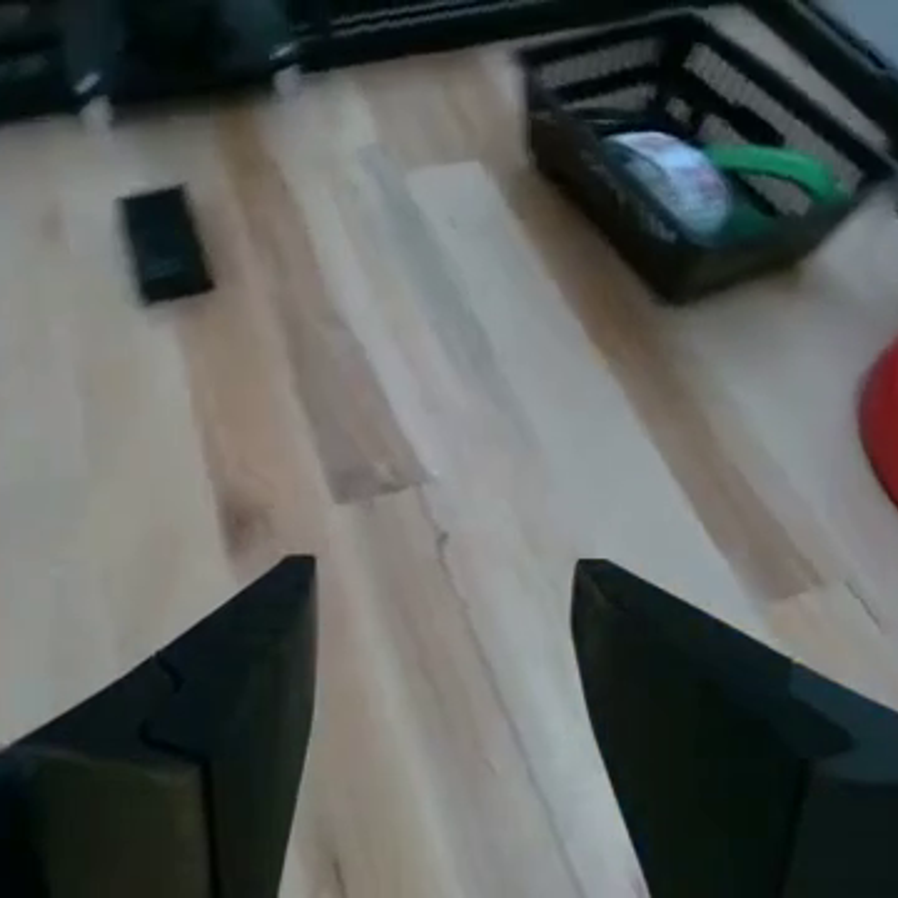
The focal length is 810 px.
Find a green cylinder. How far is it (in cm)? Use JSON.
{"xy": [786, 168], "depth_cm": 35.9}
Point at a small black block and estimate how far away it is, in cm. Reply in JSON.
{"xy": [163, 245], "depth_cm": 37.0}
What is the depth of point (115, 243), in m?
0.393
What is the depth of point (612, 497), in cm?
31.4
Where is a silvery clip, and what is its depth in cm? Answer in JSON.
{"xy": [662, 168], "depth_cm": 34.1}
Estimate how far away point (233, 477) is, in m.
0.318
